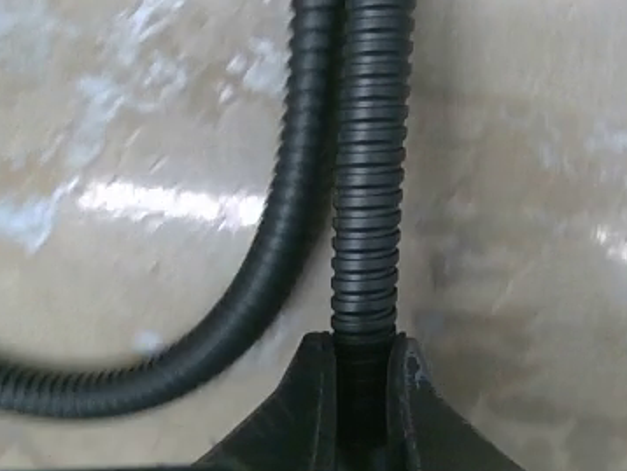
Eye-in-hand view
**Question:** Estimate the real-world distance between the point at [275, 79] and the point at [44, 20].
**Answer:** Around 5.8 centimetres

**Question:** How far back from the lens is the point at [321, 370]?
**Answer:** Around 11.8 centimetres

**Question:** what depth is the point at [275, 79] at
**Answer:** Around 16.0 centimetres

**Question:** i need the depth for the point at [330, 419]
**Answer:** Around 9.7 centimetres

**Question:** Calculate the distance from the point at [233, 128] to the point at [321, 370].
**Answer:** Around 7.0 centimetres

**Question:** Which one is closer to the lens, the point at [419, 81] or the point at [396, 11], in this image?
**Answer:** The point at [396, 11]

**Question:** Compute the norm of the vector from the point at [419, 81] to the point at [330, 419].
**Answer:** Around 8.3 centimetres

**Question:** what depth is the point at [44, 20] at
**Answer:** Around 17.1 centimetres

